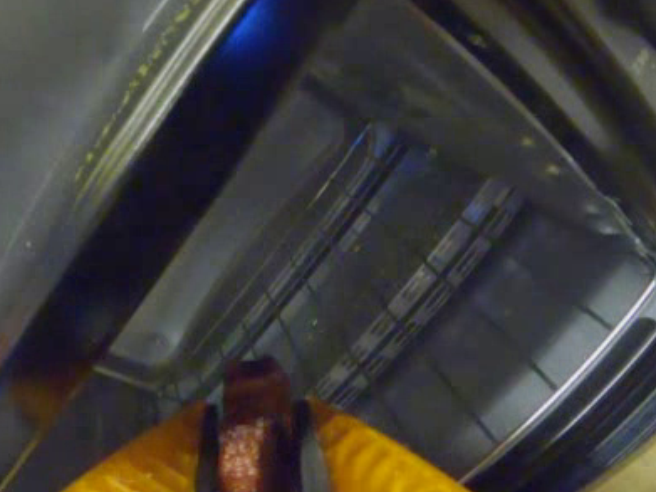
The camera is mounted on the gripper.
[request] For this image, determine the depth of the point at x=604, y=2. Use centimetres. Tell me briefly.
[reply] The range from the camera to the point at x=604, y=2 is 7.1 centimetres.
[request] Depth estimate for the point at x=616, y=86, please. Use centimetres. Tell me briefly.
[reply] The point at x=616, y=86 sits 8.4 centimetres from the camera.
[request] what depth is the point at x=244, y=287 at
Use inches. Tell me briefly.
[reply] The point at x=244, y=287 is at a depth of 16.1 inches.
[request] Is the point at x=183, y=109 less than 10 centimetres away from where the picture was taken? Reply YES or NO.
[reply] YES.
